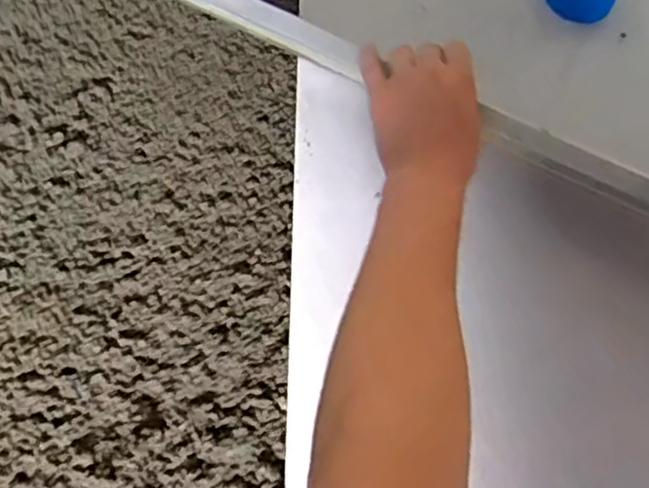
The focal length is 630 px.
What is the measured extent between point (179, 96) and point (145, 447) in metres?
0.30

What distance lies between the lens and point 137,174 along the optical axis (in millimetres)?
591

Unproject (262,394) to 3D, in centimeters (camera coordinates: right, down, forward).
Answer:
(-4.5, 11.3, 52.6)

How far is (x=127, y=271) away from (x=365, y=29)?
312mm

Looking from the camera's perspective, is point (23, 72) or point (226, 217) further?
point (23, 72)

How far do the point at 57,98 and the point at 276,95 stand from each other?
208mm

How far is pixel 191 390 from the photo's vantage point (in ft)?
1.75

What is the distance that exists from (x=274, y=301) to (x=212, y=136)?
0.17 meters

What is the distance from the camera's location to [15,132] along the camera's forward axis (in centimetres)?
61.6

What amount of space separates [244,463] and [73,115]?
1.147 feet

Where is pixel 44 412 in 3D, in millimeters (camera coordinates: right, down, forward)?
(-211, 124, 541)

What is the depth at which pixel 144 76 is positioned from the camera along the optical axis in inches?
24.45

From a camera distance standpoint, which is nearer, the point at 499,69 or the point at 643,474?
the point at 643,474

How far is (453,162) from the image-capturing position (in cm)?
42.5

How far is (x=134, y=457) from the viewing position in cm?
52.4

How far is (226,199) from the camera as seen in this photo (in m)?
0.58

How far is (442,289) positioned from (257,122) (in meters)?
0.29

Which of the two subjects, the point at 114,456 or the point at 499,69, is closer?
the point at 114,456

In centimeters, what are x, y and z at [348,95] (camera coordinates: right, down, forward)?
(2.4, -14.1, 58.0)

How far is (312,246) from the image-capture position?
0.55 meters

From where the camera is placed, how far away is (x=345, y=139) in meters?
0.57
